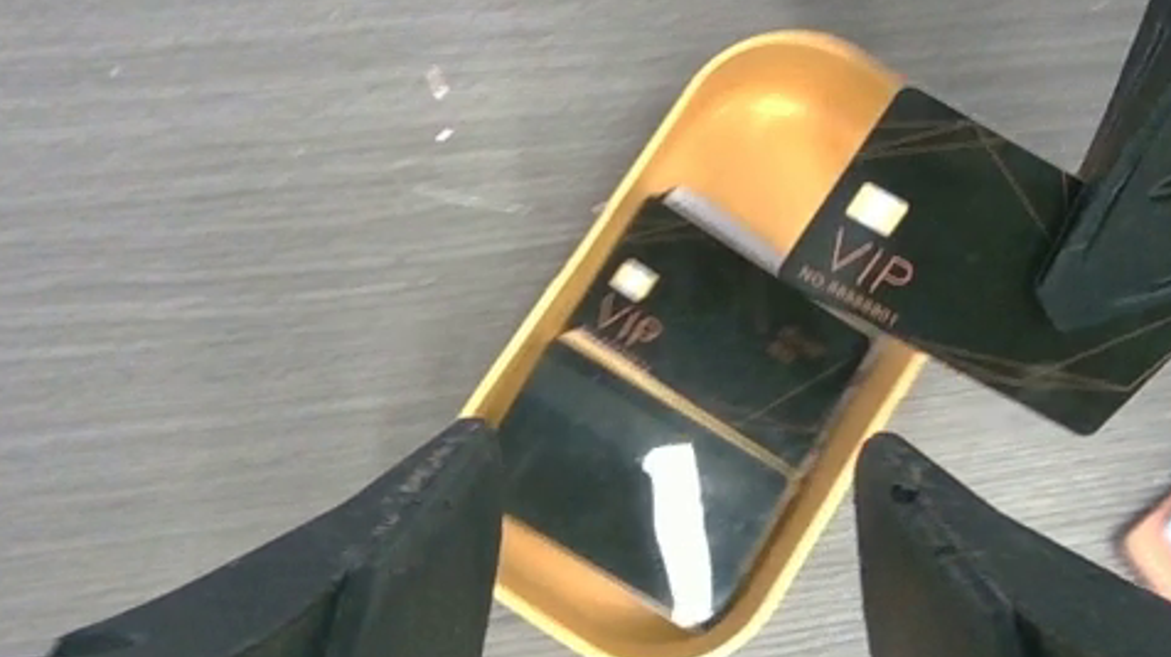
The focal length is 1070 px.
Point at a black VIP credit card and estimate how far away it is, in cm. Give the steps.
Pixel: (968, 271)
Edges: (951, 367), (1066, 175)
Size in the image = √((1066 − 951)² + (367 − 175)²) = 224 px
Actual size ≈ 5.0 cm
Distance = focal length × actual size / size in the image = 1070 × 5.0 / 224 = 23.9 cm
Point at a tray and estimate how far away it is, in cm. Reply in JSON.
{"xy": [643, 648], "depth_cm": 30.2}
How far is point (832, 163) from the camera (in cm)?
35.7
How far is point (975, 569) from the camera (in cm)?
9.0
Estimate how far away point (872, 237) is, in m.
0.228
